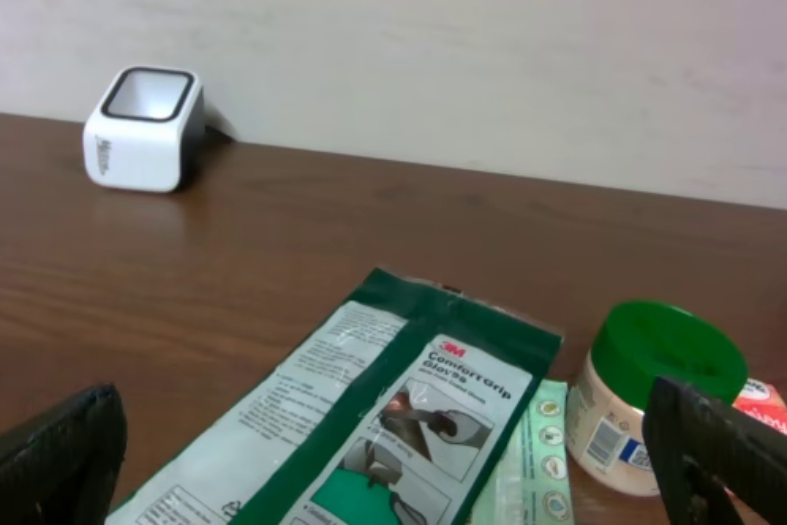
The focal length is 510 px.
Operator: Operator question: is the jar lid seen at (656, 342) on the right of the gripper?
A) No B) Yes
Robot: B) Yes
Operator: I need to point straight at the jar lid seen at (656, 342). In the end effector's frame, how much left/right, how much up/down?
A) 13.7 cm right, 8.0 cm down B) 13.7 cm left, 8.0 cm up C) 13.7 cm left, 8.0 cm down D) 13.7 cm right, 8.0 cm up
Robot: A) 13.7 cm right, 8.0 cm down
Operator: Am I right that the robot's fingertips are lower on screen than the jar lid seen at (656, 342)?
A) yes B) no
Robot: A) yes
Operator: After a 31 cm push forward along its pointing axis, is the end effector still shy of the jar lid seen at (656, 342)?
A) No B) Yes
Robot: A) No
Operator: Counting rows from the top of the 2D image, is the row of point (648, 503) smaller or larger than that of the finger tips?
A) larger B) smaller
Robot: A) larger
